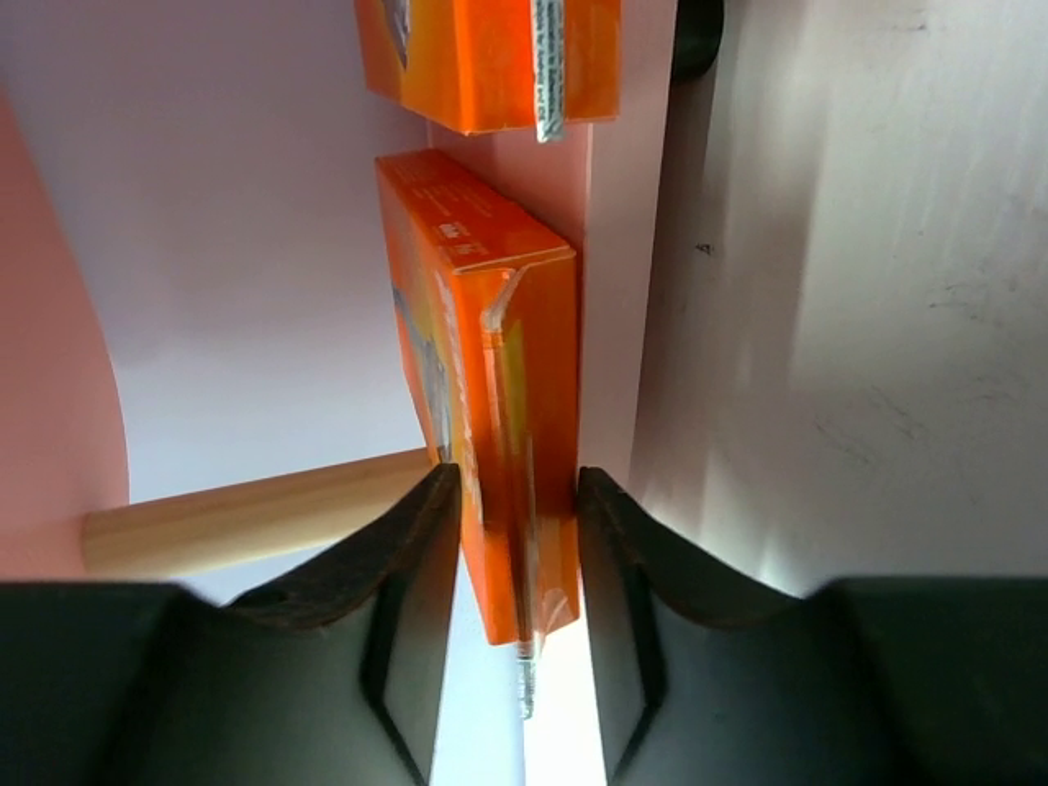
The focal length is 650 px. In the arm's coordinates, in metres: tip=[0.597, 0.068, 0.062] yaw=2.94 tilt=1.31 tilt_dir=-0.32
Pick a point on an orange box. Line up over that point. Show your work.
Orange box: at (485, 282)
Where the gripper would land: (693, 433)
Error right in the image ≈ -0.005 m
Error up in the image ≈ 0.049 m
Image right, in the arm's axes = (cos(yaw), sin(yaw)) = (cos(2.94), sin(2.94)) = (-0.980, 0.200)
Image up, in the arm's axes = (-sin(yaw), cos(yaw)) = (-0.200, -0.980)
Move = error right · image right + error up · image up = -0.005 · (-0.980, 0.200) + 0.049 · (-0.200, -0.980) = (-0.005, -0.049) m
Target = tip + move = (0.597, 0.068) + (-0.005, -0.049) = (0.592, 0.019) m
Distance to move = √((-0.005)² + (-0.049)²) = 0.049 m
Lined up before the move (within 0.02 m)? 0.049 ≥ 0.02, so no
